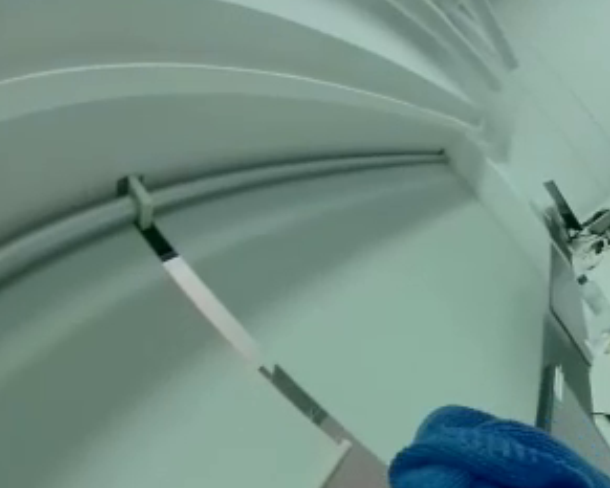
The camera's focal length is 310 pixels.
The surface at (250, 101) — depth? 71.8 centimetres.
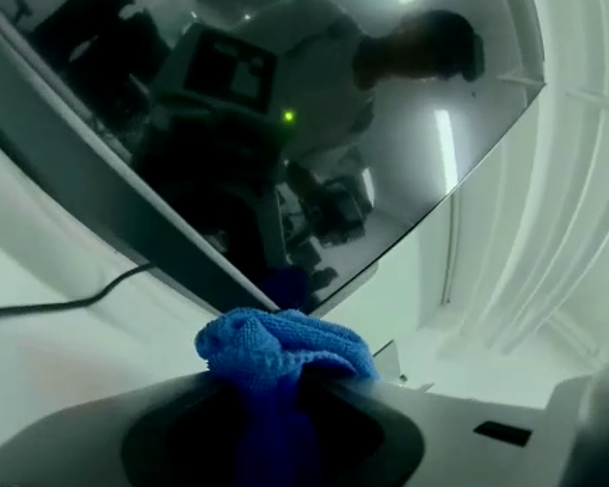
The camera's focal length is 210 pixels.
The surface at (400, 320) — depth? 135.6 centimetres.
